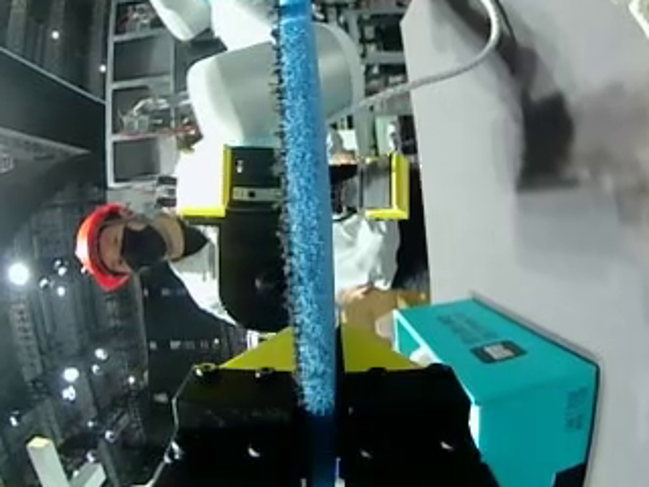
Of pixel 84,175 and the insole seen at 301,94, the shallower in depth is the insole seen at 301,94.
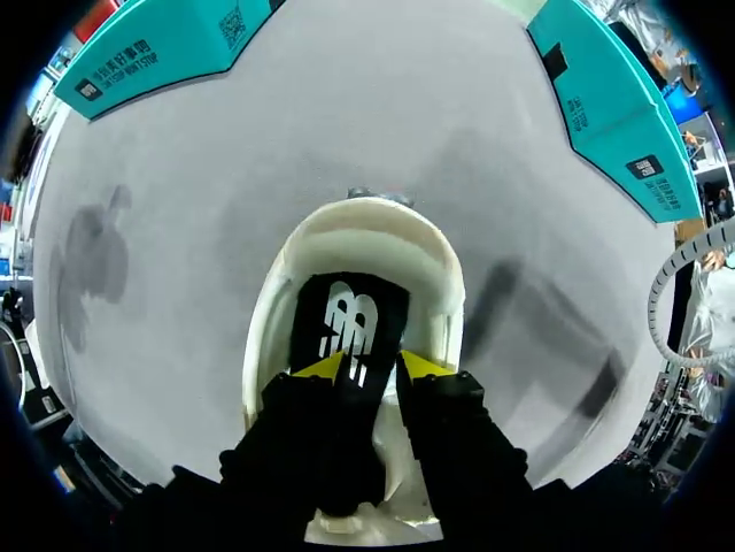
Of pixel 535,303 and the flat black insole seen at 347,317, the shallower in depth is the flat black insole seen at 347,317.
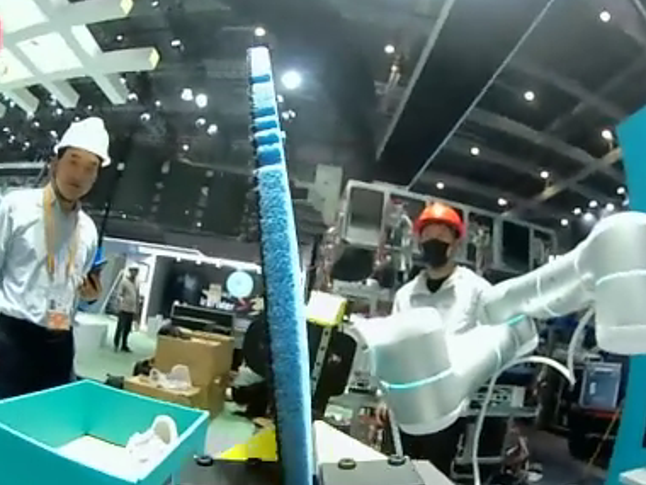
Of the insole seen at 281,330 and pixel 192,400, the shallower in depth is the insole seen at 281,330.
